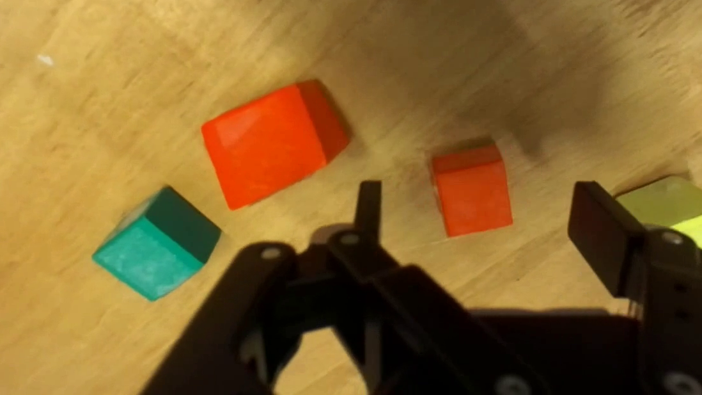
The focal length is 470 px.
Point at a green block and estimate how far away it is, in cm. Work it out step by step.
Position in the image: (158, 244)
Edges: (127, 218), (191, 276)
Span in pixels = √((191 − 127)² + (276 − 218)²) = 86 px
Physical span ≈ 3.4 cm
Distance = focal length × physical span ÷ span in pixels = 470 × 3.4 ÷ 86 = 18.6 cm
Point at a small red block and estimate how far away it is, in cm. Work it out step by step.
Position in the image: (476, 200)
Edges: (463, 147), (482, 231)
Span in pixels = √((482 − 463)² + (231 − 147)²) = 86 px
Physical span ≈ 3.5 cm
Distance = focal length × physical span ÷ span in pixels = 470 × 3.5 ÷ 86 = 19.1 cm
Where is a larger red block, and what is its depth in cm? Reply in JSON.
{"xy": [270, 148], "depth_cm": 16.1}
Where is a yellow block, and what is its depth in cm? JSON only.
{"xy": [682, 206], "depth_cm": 18.9}
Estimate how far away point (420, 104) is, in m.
0.188
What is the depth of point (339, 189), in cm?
20.6
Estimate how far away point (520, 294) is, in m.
0.239
